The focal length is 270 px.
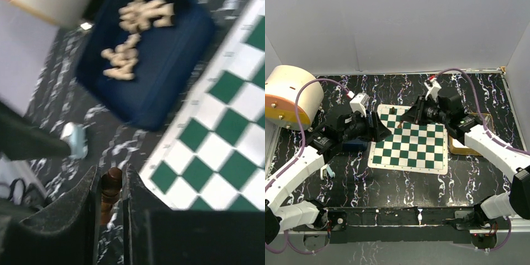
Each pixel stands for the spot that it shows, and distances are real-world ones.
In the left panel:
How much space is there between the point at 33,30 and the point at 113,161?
0.430m

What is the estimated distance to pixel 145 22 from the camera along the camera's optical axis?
0.443 metres

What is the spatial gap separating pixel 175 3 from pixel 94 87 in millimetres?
197

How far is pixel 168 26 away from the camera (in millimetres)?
424

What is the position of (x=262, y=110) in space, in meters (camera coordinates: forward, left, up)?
(0.312, -0.148, 0.026)

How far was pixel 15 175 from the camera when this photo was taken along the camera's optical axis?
695mm

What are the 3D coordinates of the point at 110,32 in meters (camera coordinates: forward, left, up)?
(0.484, 0.040, 0.177)

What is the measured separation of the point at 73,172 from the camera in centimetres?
53.1

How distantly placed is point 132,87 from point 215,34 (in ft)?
0.501

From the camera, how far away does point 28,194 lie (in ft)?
2.003

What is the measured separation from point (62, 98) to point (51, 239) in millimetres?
581

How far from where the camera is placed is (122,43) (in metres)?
0.490

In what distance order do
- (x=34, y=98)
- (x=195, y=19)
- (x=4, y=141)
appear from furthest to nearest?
1. (x=34, y=98)
2. (x=195, y=19)
3. (x=4, y=141)

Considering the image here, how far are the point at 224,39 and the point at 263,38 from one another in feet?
0.166

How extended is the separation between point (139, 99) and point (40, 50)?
1.306 ft

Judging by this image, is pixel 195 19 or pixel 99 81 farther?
pixel 99 81

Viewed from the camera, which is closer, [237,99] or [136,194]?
[136,194]

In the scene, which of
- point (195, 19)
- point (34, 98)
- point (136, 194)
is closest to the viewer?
point (136, 194)

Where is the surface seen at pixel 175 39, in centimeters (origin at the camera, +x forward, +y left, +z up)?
(41.2, -6.4, 14.0)

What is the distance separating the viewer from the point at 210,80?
1.189ft

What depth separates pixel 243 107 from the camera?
1.072 feet

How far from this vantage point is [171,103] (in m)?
0.388

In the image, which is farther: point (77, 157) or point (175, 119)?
point (77, 157)
